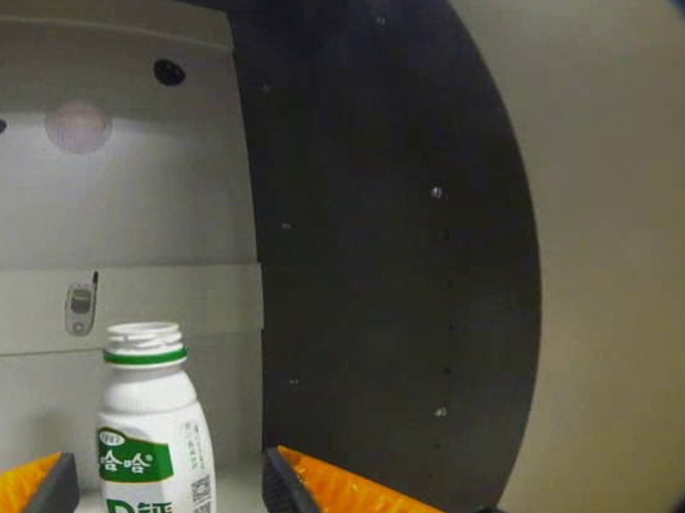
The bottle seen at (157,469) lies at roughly 14.2 centimeters from the camera.
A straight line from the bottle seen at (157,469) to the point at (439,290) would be 20.7 centimeters long.
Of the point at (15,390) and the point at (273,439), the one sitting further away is the point at (273,439).
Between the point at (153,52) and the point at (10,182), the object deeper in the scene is the point at (153,52).
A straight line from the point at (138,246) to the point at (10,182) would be 12.9 centimeters long.
